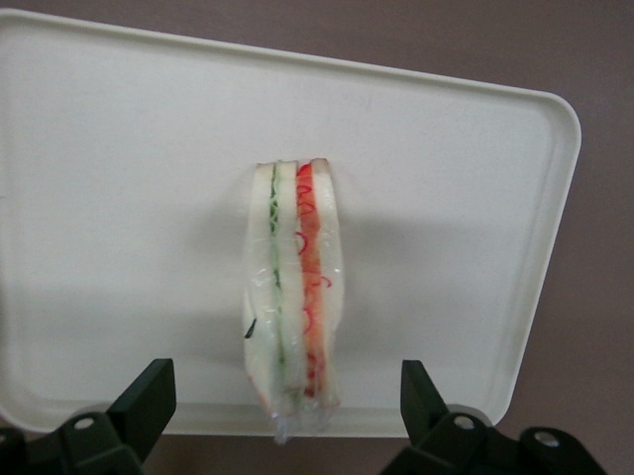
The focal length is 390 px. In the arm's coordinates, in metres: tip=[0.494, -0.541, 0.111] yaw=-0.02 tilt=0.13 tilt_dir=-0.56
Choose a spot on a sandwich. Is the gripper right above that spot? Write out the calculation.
Sandwich: pixel (294, 297)
Spot straight below the gripper: (288, 334)
Error right in the image ~ 0.005 m
Error up in the image ~ 0.015 m
Image right, in the arm's axes = (cos(yaw), sin(yaw)) = (cos(-0.02), sin(-0.02)) = (1.000, -0.020)
Image up, in the arm's axes = (-sin(yaw), cos(yaw)) = (0.020, 1.000)
Move = error right * image right + error up * image up = 0.005 * (1.000, -0.020) + 0.015 * (0.020, 1.000) = (0.005, 0.015) m
Target = tip + move = (0.494, -0.541) + (0.005, 0.015) = (0.499, -0.526) m
Distance to move = sqrt(0.005**2 + 0.015**2) = 0.016 m
Lined up (within 0.02 m)? 0.016 < 0.02, so yes
